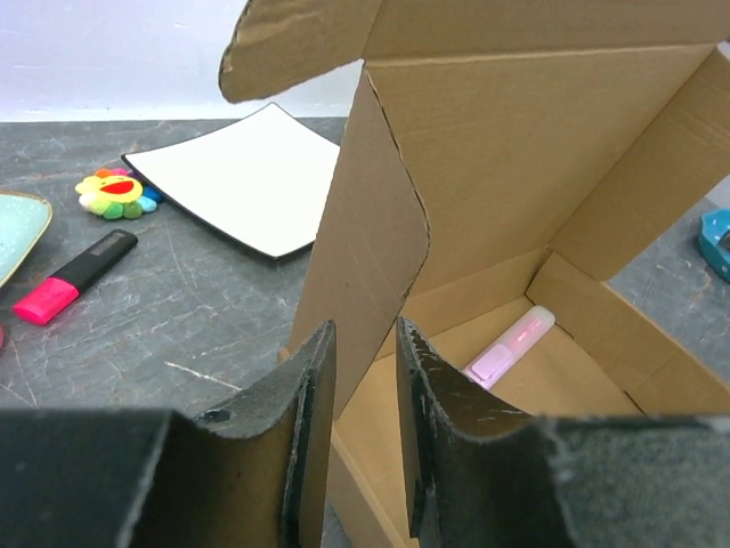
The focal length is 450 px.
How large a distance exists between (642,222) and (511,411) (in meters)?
0.300

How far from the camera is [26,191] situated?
1.364 feet

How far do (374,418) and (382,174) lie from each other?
216 millimetres

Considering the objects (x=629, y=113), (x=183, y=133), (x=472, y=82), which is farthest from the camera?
(x=183, y=133)

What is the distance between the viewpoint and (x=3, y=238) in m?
0.355

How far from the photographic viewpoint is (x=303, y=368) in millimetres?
101

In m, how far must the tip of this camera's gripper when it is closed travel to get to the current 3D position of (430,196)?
0.091

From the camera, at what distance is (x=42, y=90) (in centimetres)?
49.9

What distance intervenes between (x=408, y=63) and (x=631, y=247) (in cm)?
26.8

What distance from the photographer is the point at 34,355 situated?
29.9 cm

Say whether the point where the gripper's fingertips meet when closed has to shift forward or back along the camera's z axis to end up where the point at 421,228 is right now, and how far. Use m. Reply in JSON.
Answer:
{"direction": "back", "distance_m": 0.022}

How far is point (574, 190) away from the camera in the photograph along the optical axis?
1.034 ft

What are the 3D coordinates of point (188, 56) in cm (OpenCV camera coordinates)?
(-22.2, -26.6, 53.8)

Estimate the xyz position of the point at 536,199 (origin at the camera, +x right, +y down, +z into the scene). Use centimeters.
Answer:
(10.7, -4.9, 28.9)

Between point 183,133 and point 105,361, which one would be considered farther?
point 183,133

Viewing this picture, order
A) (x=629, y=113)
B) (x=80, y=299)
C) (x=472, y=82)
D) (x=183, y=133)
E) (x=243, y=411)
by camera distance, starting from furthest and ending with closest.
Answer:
(x=183, y=133) → (x=80, y=299) → (x=629, y=113) → (x=472, y=82) → (x=243, y=411)

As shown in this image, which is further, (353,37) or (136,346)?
(136,346)

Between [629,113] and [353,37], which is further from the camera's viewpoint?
[629,113]

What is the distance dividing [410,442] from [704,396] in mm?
311

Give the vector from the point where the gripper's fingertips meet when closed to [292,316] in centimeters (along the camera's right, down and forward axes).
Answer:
(-6.2, 1.5, 21.4)

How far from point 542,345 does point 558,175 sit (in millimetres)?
168

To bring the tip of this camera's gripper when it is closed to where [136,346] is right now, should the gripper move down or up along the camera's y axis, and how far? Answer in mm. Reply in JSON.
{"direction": "down", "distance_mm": 32}

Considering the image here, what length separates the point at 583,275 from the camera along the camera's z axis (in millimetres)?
374

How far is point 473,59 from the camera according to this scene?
154 mm

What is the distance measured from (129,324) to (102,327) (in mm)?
18

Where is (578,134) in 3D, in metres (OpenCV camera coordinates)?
(0.114, -0.078, 0.244)

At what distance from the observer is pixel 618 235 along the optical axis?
13.21 inches
